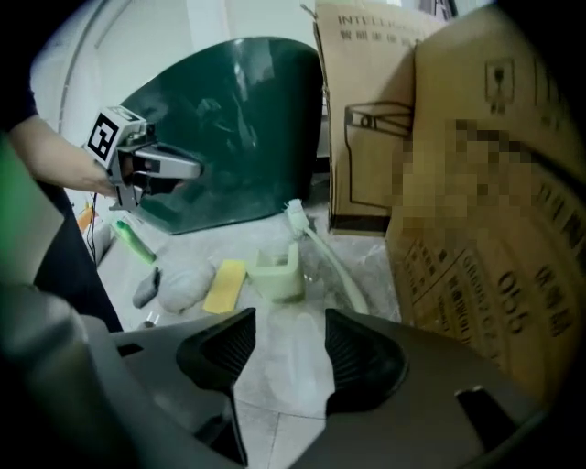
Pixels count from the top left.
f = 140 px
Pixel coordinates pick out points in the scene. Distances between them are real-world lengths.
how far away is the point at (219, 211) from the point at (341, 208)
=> 40 cm
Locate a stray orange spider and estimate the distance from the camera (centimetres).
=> not in this picture
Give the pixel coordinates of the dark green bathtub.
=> (230, 129)
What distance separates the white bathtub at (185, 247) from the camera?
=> not in frame
